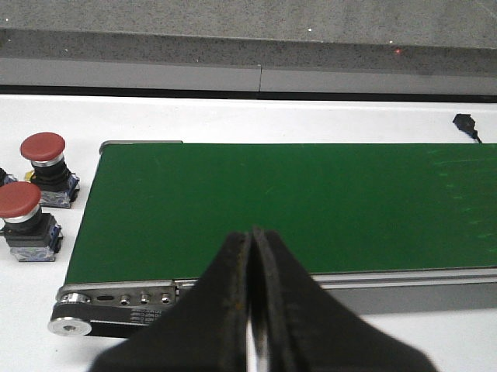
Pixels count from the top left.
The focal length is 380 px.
**Question:** If someone blew on the red button at pixel (43, 146) from the side facing away from the middle of the photo, which way would it drift in the image, right or left?
**Answer:** right

**Question:** During a right-to-left gripper sweep in the camera's view, is the red button at pixel (43, 146) reached after or before the gripper's present spot?
**Answer:** after

